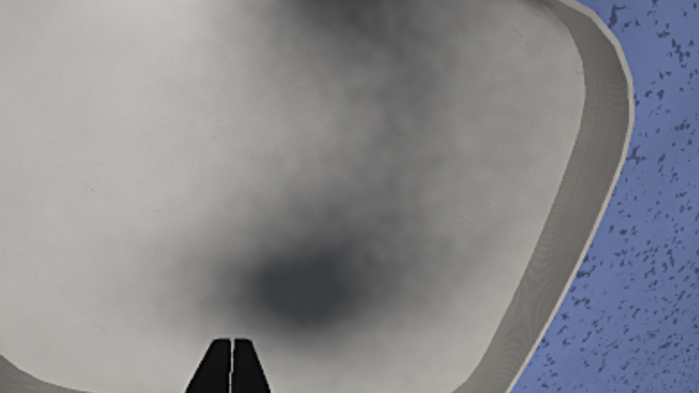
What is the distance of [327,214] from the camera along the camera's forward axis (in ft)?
0.537

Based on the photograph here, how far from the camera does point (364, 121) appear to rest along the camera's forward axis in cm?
14.9

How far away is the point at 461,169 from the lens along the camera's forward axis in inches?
6.41

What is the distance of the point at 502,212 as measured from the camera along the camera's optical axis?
0.174 metres

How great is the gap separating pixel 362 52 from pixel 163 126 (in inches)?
2.52

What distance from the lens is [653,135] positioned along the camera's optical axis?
173 millimetres

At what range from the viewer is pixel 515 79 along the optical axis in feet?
0.492

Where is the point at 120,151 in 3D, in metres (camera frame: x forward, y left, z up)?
(0.142, 0.072, 0.014)

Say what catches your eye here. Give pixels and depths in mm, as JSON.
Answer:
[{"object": "tray", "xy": [241, 173], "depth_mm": 152}]

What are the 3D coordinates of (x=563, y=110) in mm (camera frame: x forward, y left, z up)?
(158, -75, 29)

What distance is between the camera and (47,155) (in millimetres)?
138

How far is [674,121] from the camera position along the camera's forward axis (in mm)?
172
